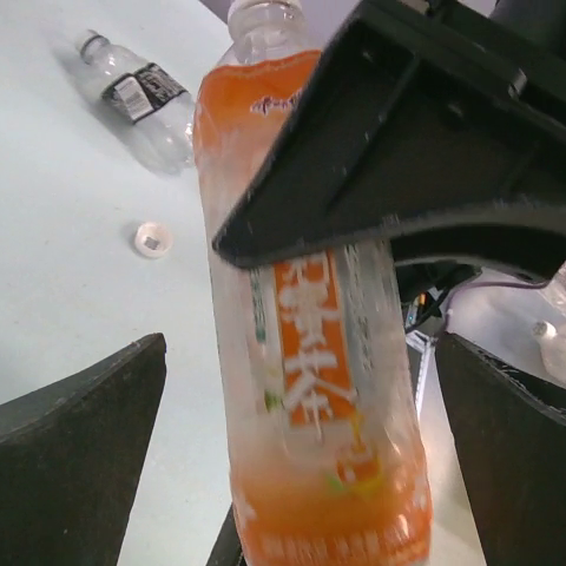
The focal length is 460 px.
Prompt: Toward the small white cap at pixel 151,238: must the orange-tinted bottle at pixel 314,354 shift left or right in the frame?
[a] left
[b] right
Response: [a] left

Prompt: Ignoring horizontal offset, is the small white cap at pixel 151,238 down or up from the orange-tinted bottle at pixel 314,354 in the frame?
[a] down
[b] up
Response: [b] up

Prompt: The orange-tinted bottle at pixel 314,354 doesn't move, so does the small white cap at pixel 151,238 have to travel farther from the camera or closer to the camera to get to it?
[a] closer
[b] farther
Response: [a] closer

